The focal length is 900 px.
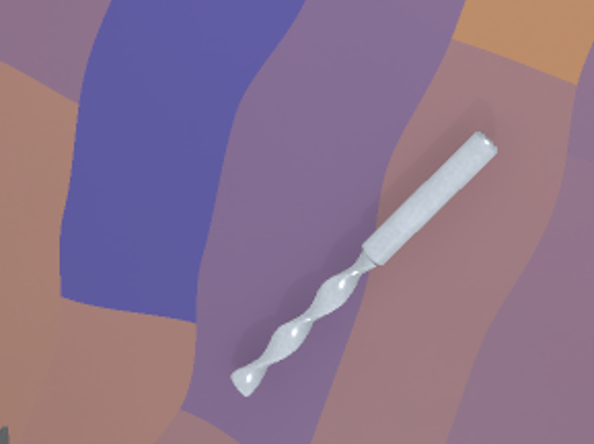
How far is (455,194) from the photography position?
142mm

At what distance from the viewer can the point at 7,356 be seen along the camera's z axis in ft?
0.52

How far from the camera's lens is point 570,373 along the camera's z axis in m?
0.15

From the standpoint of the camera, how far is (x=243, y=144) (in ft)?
0.47

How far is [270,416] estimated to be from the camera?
157 millimetres

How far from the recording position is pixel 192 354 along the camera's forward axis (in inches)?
6.09

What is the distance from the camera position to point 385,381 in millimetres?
153

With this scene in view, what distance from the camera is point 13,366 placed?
15.9 cm

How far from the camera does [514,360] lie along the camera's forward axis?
15.0 centimetres
